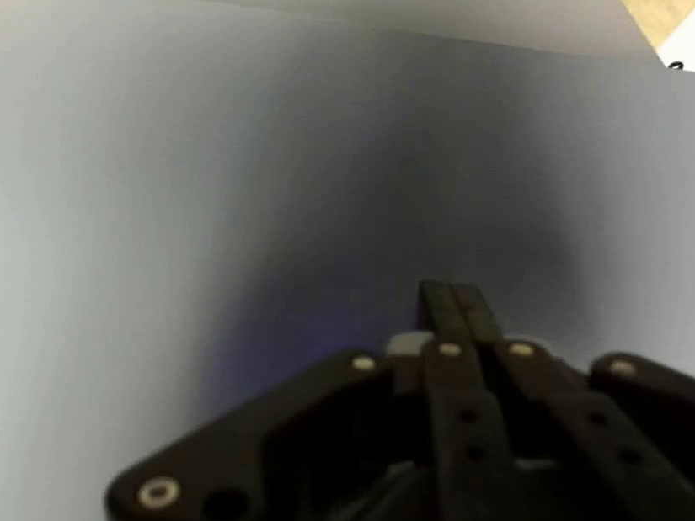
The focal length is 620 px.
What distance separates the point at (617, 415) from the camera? Approximately 0.100 metres.
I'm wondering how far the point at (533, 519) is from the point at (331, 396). It comes to 0.040 metres.
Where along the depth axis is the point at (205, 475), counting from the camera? The camera is 0.088 metres from the point at (205, 475).
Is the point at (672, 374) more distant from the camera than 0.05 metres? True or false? True.
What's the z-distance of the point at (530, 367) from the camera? I'd say 0.123 metres.
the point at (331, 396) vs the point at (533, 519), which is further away That would be the point at (331, 396).
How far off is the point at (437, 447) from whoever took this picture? About 0.090 metres.
